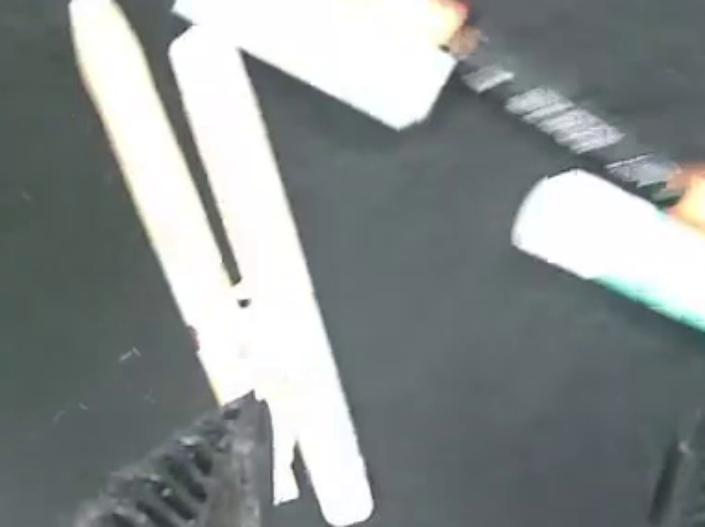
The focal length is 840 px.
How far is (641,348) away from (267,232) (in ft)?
0.368

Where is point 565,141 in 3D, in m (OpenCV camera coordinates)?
(0.056, -0.032, 0.225)

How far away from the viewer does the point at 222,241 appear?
224 mm

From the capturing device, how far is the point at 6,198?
21.7 cm

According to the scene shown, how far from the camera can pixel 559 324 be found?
239 mm

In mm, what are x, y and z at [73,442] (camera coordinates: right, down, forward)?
(-81, 52, 238)

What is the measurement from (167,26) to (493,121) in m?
0.085

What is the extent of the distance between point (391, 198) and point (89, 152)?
0.079 m

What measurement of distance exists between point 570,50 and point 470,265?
2.38 inches

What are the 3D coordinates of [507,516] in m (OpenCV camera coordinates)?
(0.048, 0.078, 0.255)

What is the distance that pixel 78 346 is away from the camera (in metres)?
0.230

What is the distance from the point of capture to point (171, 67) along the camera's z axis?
21.1 cm

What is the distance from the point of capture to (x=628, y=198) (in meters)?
0.228

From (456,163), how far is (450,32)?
0.108 ft

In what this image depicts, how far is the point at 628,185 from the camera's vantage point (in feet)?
0.749

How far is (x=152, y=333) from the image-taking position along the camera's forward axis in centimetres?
23.1

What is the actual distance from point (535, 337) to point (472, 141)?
0.195 ft

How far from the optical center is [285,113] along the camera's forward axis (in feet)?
0.711
